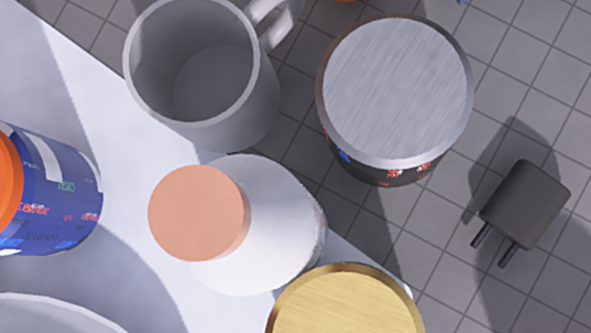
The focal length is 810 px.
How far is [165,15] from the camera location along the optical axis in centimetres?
41.4

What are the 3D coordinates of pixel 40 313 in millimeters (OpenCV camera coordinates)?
(-143, 82, 453)

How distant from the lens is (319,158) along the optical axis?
0.482 m

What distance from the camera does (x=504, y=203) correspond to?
0.445 m

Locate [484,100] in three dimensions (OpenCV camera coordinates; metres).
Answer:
(0.112, -0.039, 0.477)

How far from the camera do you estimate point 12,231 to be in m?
0.382

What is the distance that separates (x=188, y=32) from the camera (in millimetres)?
451

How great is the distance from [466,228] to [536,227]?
0.043 meters

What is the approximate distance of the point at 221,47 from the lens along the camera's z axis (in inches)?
19.23

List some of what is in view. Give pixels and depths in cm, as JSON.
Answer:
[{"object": "mug", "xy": [210, 65], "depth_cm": 48.8}, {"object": "charger", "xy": [522, 207], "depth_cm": 44.3}]

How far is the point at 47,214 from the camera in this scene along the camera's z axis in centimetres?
40.6

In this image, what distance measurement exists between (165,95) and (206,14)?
0.064 metres

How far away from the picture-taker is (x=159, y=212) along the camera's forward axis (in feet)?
0.819
